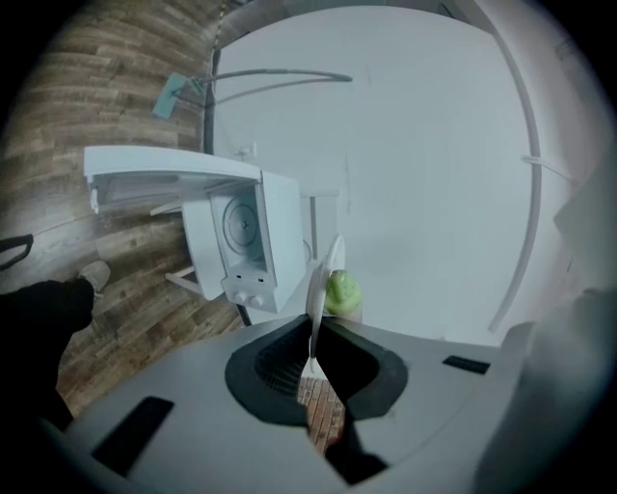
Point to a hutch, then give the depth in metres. I don't see any hutch in this image.
Give a pixel on the turntable, and its distance along the optical axis in metres. (239, 225), 0.55 m
What's the depth to the spot at pixel (257, 150)? Answer in metres. A rough figure will do. 0.66 m
